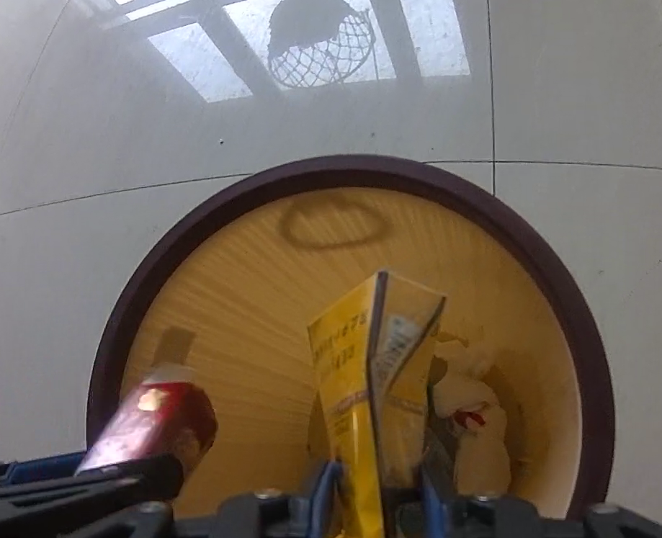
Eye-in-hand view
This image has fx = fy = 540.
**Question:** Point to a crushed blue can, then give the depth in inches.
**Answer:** not in frame

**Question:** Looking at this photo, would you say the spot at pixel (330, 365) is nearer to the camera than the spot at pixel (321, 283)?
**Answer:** yes

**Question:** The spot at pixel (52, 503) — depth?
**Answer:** 4.6 in

